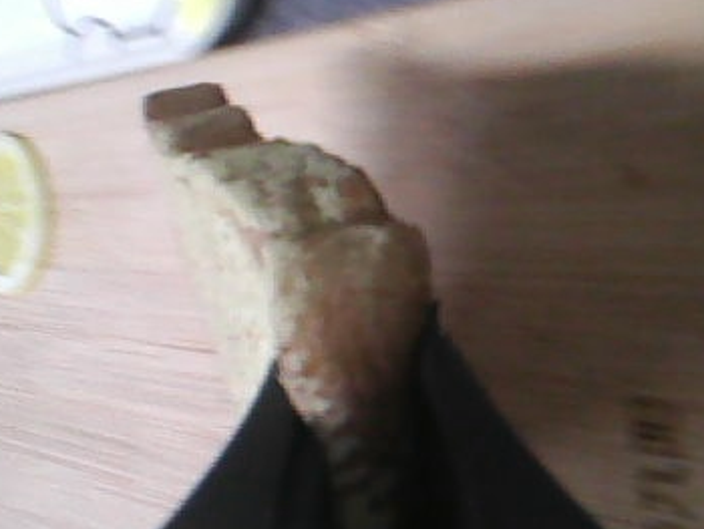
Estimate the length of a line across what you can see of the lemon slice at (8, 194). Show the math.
Real size ≈ 5.9 cm
Edge pixels: (8, 133), (8, 292)
Apparent size = 292 − 133 = 159 px
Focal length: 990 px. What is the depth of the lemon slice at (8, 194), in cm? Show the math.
Depth = focal length × real size ÷ apparent size = 990 × 5.9 ÷ 159 = 36.7 cm
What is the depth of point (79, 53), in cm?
36.6
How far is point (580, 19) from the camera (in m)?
0.206
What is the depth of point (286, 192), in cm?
12.3
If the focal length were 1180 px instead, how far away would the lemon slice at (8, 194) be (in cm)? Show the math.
Depth = focal length × real size ÷ apparent size = 1180 × 5.9 ÷ 159 = 43.8 cm
